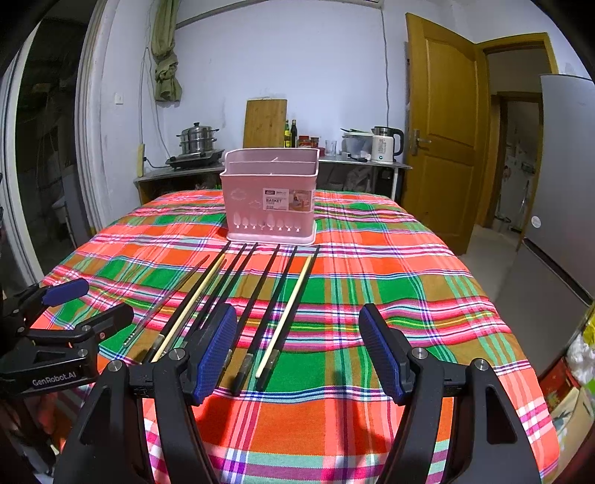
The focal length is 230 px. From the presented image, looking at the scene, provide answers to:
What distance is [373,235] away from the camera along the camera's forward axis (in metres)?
0.371

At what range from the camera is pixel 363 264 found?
0.295m

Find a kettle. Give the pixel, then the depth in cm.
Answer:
[385, 147], 120.3 cm

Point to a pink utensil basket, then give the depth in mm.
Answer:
[271,201], 325 mm

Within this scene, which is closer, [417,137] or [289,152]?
[289,152]

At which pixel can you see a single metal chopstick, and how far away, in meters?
(163,302), 0.226 meters

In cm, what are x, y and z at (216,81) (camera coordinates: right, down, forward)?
(-61.1, -130.5, 134.2)

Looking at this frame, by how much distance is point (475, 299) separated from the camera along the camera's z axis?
21.2 centimetres

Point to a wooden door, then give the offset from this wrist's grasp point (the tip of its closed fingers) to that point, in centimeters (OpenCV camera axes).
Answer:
[439,123], offset (99.9, -91.6, 104.4)

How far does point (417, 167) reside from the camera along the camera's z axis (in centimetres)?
132.8

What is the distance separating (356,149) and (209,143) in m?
1.007

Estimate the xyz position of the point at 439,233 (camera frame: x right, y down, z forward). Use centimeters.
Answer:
(115.8, -13.1, 157.5)

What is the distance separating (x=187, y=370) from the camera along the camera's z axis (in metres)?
0.065

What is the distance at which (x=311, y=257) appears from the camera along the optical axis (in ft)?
1.021

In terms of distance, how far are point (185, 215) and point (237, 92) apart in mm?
1484

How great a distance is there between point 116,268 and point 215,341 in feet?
1.031

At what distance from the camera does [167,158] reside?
155.2 centimetres

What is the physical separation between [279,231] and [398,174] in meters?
1.325

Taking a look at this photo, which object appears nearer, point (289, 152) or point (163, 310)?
point (163, 310)

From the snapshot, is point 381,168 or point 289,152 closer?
point 289,152

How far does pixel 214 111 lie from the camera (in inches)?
57.47
